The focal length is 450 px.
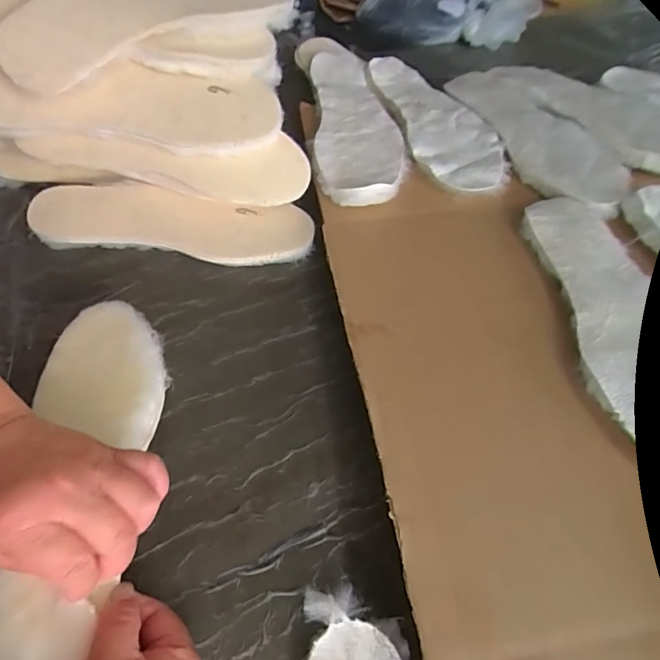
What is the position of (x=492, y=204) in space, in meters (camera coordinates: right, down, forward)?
(0.163, -0.126, 0.454)

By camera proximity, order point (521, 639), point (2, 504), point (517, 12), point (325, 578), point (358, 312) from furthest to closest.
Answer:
point (517, 12)
point (358, 312)
point (325, 578)
point (521, 639)
point (2, 504)

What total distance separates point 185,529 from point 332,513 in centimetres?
10.8

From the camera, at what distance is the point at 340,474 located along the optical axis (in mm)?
360

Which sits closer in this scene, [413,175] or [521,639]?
[521,639]

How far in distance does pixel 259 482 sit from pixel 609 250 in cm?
36.2

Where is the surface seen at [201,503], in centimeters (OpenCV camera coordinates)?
(-9.7, 13.1, 34.2)

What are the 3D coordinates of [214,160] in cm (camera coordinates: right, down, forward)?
(-11.0, -16.1, 43.0)

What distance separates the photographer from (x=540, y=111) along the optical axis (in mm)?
529

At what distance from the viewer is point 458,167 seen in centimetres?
47.7

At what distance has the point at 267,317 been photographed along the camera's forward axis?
0.43 m

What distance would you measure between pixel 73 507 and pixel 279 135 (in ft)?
1.19

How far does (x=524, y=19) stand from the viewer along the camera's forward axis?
0.64 metres

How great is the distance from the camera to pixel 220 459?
36.0 centimetres

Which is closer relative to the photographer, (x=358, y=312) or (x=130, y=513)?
(x=130, y=513)

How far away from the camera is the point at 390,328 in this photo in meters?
0.38

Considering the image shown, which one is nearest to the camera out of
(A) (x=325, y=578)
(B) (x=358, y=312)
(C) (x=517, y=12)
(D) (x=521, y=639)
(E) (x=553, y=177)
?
(D) (x=521, y=639)

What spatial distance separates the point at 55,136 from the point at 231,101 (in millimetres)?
163

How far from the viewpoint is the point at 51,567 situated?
223 millimetres

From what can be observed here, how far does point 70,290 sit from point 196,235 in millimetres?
129

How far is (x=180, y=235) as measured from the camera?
0.45 metres

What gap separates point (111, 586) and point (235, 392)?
16.2 cm

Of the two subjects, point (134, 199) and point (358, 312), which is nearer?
point (358, 312)
